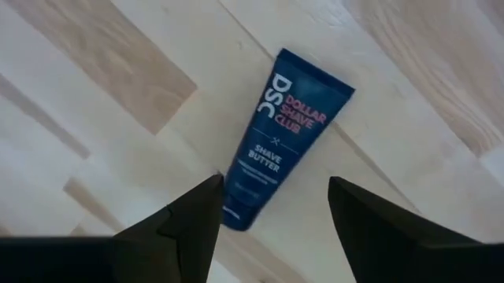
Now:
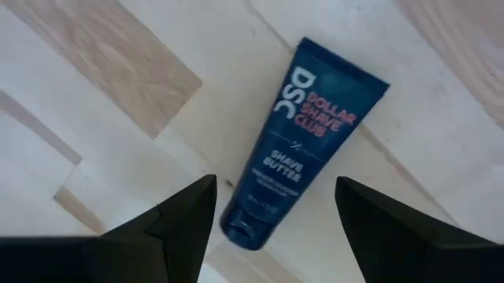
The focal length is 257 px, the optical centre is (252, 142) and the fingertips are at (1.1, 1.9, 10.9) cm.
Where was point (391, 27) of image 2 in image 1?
[356, 40]
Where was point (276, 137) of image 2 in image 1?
[258, 133]
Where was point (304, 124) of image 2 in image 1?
[282, 123]
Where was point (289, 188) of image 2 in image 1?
[270, 177]
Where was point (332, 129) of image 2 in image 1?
[307, 126]
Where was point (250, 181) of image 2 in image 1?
[237, 171]
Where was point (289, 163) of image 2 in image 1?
[270, 155]
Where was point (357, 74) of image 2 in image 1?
[327, 80]
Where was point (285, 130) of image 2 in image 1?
[266, 128]
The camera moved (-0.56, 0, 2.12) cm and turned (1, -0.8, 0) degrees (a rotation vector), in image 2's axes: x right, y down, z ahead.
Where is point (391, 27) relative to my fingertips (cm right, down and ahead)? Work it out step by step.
In image 1: (356, 40)
Lens distortion: small
With the camera's turn undone = (356, 40) rotated by (-1, 0.8, 0) degrees = (359, 45)
Parallax in x = 359 - 391 = -32 px
Pixels from centre = 359 - 252 = 107 px
Depth = (focal length · move right - pixels from centre · move ahead) / parallax = (257 · (-0.56) - 107 · 2.12) / (-32) = (-143.92 - 226.84) / (-32) = -370.76 / (-32) = 11.6 cm
Right of the camera ≈ 6.4 cm
Down from the camera ≈ -5.3 cm
From the fingertips = (right, down, depth) - fingertips = (6.4, -5.3, 11.6) - (1.1, 1.9, 10.9) = (5.3, -7.2, 0.7) cm
Would closing now pinch that exact spot? no
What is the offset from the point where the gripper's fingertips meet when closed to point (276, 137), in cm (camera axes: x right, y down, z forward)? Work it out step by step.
In image 1: (258, 133)
Lens distortion: small
With the camera's turn undone = (258, 133) rotated by (-1, 0.8, 0) degrees = (262, 137)
Parallax in x = 262 - 276 = -14 px
Pixels from centre = 262 - 252 = 10 px
Depth = (focal length · move right - pixels from centre · move ahead) / parallax = (257 · (-0.56) - 10 · 2.12) / (-14) = (-143.92 - 21.2) / (-14) = -165.12 / (-14) = 11.8 cm
Right of the camera = (x - centre x) · depth / focal length = (276 - 252) · 11.8 / 257 = 1.1 cm
Down from the camera = (y - centre y) · depth / focal length = (137 - 142) · 11.8 / 257 = -0.2 cm
From the fingertips = (right, down, depth) - fingertips = (1.1, -0.2, 11.8) - (1.1, 1.9, 10.9) = (0.0, -2.1, 0.9) cm
Would closing now pinch that exact spot? no
